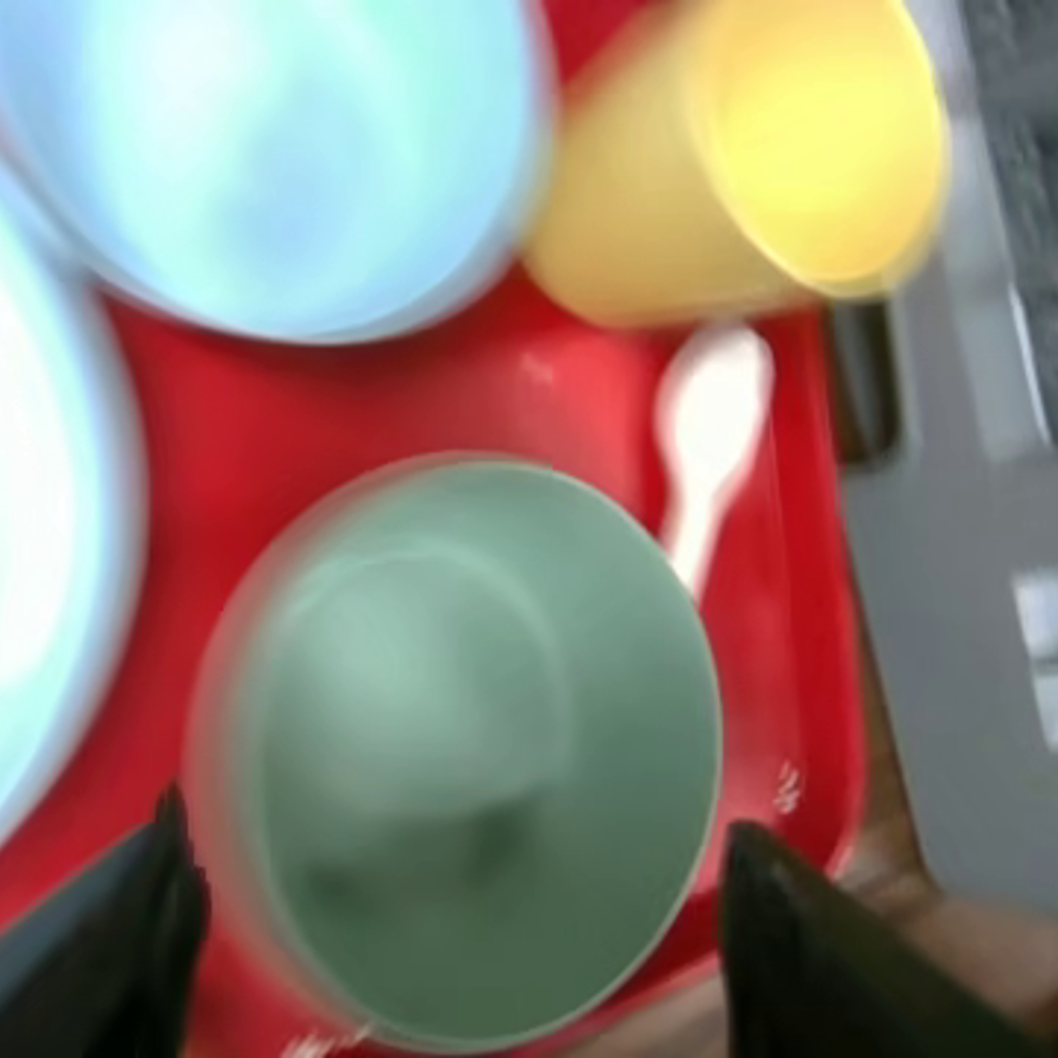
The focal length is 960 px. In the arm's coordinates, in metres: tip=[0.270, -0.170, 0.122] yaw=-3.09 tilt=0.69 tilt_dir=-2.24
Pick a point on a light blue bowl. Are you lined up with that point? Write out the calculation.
Light blue bowl: pixel (277, 148)
Where the gripper would land if lowered vertically: (169, 703)
Gap right in the picture ≈ 0.022 m
Gap up in the picture ≈ 0.131 m
Picture right, in the arm's axes = (cos(yaw), sin(yaw)) = (cos(-3.09), sin(-3.09)) = (-0.999, -0.052)
Picture up, in the arm's axes = (-sin(yaw), cos(yaw)) = (0.052, -0.999)
Move = gap right × picture right + gap up × picture up = 0.022 × (-0.999, -0.052) + 0.131 × (0.052, -0.999) = (-0.015, -0.132) m
Target = tip + move = (0.270, -0.170) + (-0.015, -0.132) = (0.255, -0.302) m
Distance to move = √((-0.015)² + (-0.132)²) = 0.133 m
Lined up (within 0.02 m)? 0.133 ≥ 0.02, so no
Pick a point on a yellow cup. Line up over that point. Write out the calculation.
Yellow cup: pixel (794, 98)
Where the gripper would land if lowered vertically: (169, 703)
Gap right in the picture ≈ 0.130 m
Gap up in the picture ≈ 0.144 m
Picture right, in the arm's axes = (cos(yaw), sin(yaw)) = (cos(-3.09), sin(-3.09)) = (-0.999, -0.052)
Picture up, in the arm's axes = (-sin(yaw), cos(yaw)) = (0.052, -0.999)
Move = gap right × picture right + gap up × picture up = 0.130 × (-0.999, -0.052) + 0.144 × (0.052, -0.999) = (-0.122, -0.151) m
Target = tip + move = (0.270, -0.170) + (-0.122, -0.151) = (0.148, -0.321) m
Distance to move = √((-0.122)² + (-0.151)²) = 0.194 m
Lined up before moving (within 0.02 m)? 0.194 ≥ 0.02, so no
